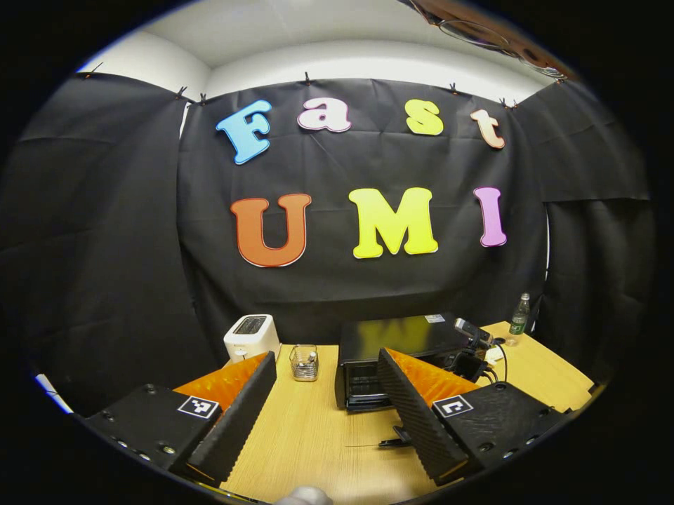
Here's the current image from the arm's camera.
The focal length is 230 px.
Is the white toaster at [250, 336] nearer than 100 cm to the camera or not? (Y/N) Y
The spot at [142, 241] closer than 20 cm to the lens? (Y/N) N
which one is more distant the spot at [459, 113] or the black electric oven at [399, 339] spot at [459, 113]
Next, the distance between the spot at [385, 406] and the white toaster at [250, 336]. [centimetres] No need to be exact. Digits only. 40
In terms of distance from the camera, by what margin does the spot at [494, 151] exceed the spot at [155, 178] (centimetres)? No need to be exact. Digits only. 16
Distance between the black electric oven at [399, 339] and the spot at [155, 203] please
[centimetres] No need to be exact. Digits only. 89
